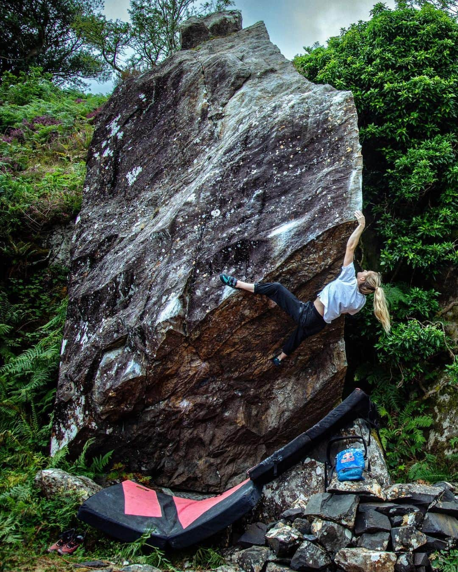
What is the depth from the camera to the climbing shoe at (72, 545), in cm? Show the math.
Edge pixels: (59, 555), (84, 534)
True size across the line of sight ≈ 38.4 cm
Apparent size = √((84 − 59)² + (555 − 534)²) = 33 px
Focal length ≈ 410 px
Distance from the camera = focal length × true size ÷ apparent size = 410 × 38.4 ÷ 33 = 477.1 cm
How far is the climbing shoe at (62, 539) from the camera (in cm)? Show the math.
Edge pixels: (73, 528), (51, 552)
True size across the line of sight ≈ 38.9 cm
Apparent size = √((73 − 51)² + (552 − 528)²) = 33 px
Distance from the camera = focal length × true size ÷ apparent size = 410 × 38.9 ÷ 33 = 483.3 cm
